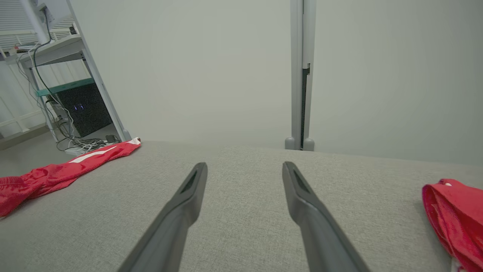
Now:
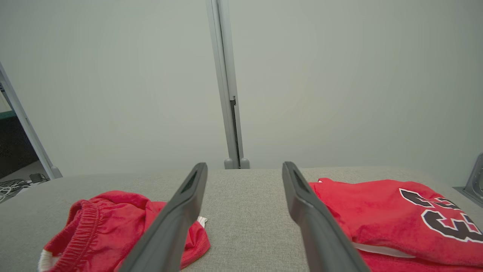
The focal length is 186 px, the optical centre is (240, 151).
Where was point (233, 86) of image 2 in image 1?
[309, 52]
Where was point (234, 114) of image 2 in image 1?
[305, 85]
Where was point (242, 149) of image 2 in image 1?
[308, 127]
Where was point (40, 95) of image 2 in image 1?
[114, 62]
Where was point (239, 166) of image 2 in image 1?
[301, 147]
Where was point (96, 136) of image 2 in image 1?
[161, 104]
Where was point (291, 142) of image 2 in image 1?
[373, 125]
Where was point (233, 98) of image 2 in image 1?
[307, 66]
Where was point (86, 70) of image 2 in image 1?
[154, 36]
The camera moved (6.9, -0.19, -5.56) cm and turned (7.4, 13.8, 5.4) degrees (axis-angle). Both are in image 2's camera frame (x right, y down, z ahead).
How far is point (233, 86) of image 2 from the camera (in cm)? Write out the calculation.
In image 1: (309, 52)
Lens distortion: small
With the camera's turn undone = (309, 52) rotated by (-7.4, -13.8, -5.4) degrees = (252, 82)
Parallax in x = 252 − 233 = 19 px
Pixels from centre = 252 − 240 = 12 px
Depth = (focal length × move right − pixels from centre × move ahead) ÷ parallax = (186 × 6.9 − 12 × (-5.56)) ÷ 19 = (1283.4 − (-66.72)) ÷ 19 = 1350.12 ÷ 19 = 71.1 cm
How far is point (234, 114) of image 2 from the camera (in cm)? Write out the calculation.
In image 1: (305, 85)
Lens distortion: small
With the camera's turn undone = (305, 85) rotated by (-7.4, -13.8, -5.4) degrees = (252, 110)
Parallax in x = 252 − 234 = 18 px
Pixels from centre = 252 − 240 = 12 px
Depth = (focal length × move right − pixels from centre × move ahead) ÷ parallax = (186 × 6.9 − 12 × (-5.56)) ÷ 18 = (1283.4 − (-66.72)) ÷ 18 = 1350.12 ÷ 18 = 75.0 cm
